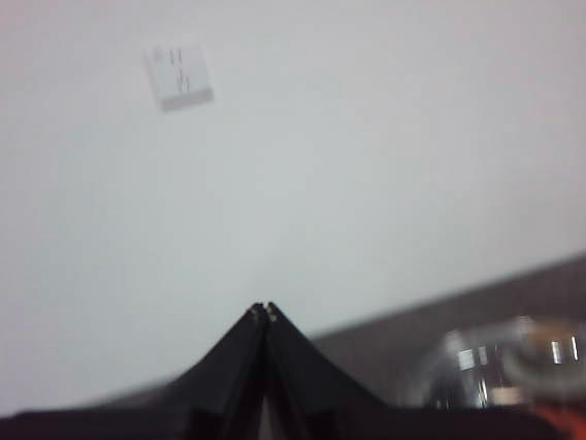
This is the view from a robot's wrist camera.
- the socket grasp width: 3.6 in.
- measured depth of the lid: 14.7 in.
